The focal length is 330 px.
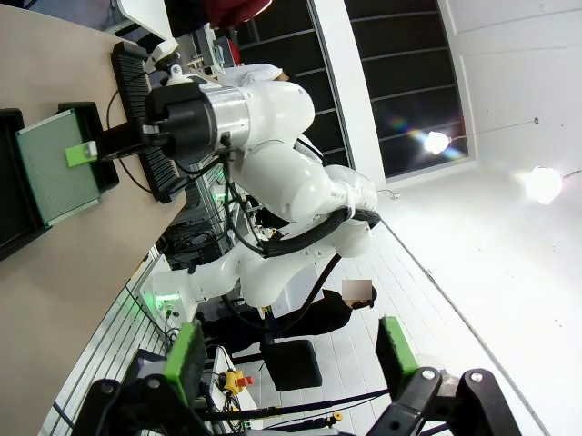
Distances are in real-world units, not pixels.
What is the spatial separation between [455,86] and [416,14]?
1.365 m

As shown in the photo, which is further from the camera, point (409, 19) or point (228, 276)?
point (409, 19)

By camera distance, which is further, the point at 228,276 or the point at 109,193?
the point at 228,276

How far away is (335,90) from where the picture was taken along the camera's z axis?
4765mm

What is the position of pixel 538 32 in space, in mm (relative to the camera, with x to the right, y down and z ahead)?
(2857, -2204, 2521)

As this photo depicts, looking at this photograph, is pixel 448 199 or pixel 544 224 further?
pixel 448 199

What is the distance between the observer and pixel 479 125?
4.421 meters

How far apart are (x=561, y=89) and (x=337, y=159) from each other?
354.9cm

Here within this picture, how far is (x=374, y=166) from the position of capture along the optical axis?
5.149m

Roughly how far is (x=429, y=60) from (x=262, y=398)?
518.3 cm

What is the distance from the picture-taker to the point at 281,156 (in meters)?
0.441

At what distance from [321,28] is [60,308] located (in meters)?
5.083

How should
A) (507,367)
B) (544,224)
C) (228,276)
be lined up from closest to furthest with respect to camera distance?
1. (228,276)
2. (507,367)
3. (544,224)

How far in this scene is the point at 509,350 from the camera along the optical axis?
196.6 centimetres

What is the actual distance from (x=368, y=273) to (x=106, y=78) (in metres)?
3.209

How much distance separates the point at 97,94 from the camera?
637mm

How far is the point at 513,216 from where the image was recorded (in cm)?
328.1

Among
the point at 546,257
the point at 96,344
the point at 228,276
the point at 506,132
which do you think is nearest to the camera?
the point at 96,344

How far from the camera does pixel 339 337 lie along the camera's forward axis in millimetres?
2817

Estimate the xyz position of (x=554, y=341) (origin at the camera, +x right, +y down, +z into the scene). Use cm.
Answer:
(199.9, 90.5, 179.9)

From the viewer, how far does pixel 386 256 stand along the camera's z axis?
3.606m

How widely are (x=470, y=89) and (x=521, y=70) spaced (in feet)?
4.034

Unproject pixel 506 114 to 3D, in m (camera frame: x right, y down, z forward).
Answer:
(2.992, -1.505, 3.725)
